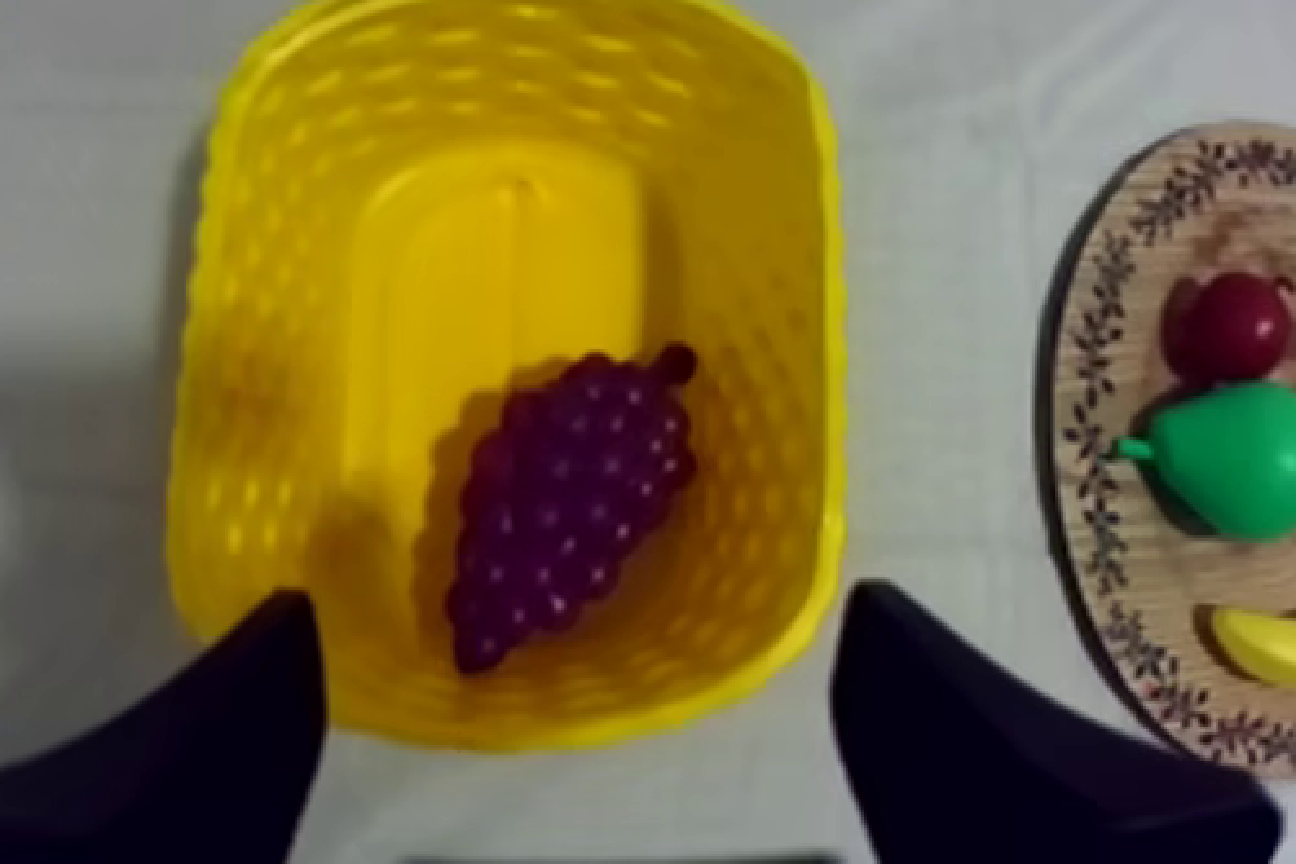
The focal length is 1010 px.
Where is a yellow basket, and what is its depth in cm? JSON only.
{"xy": [518, 187], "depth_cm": 39.3}
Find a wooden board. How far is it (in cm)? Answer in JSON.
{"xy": [1242, 197], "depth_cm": 39.8}
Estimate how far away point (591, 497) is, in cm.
33.7
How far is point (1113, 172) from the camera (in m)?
0.406
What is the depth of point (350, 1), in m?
0.293
